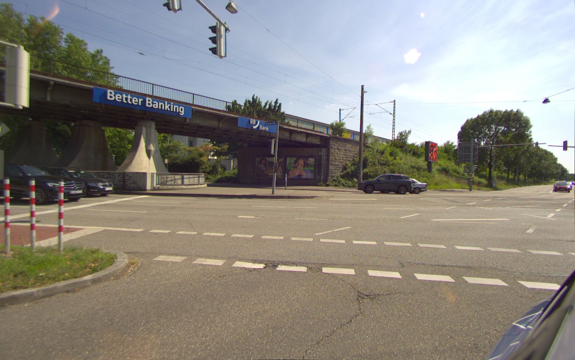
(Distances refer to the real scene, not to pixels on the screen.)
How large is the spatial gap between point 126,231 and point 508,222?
11192mm

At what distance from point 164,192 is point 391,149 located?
3404 centimetres

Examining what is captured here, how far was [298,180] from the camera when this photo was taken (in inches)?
1468

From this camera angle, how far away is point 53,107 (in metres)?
19.4

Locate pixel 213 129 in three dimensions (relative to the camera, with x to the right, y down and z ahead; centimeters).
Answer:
(-700, -455, 2980)

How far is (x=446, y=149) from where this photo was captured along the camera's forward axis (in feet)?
234

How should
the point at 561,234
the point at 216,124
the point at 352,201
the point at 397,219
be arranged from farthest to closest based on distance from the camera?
the point at 216,124 → the point at 352,201 → the point at 397,219 → the point at 561,234

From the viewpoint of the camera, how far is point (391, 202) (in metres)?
15.8

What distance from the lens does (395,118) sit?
50.2 m

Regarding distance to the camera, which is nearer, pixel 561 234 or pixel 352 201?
pixel 561 234

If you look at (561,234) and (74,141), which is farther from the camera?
(74,141)

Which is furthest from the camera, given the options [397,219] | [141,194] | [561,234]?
[141,194]

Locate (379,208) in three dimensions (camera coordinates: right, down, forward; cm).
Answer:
(411, 132, 1274)

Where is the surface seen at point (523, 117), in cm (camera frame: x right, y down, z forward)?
(3775, -890, 4683)

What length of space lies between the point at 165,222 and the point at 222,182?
30993 mm

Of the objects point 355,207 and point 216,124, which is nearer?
point 355,207

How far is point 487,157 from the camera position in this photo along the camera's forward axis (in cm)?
4854

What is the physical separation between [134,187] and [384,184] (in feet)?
61.6

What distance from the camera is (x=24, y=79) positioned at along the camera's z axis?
4.45 m

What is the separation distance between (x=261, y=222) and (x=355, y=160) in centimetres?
3456

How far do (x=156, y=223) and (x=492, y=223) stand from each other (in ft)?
32.9

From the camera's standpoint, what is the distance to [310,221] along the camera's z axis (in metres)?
9.05

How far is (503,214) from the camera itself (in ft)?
37.6
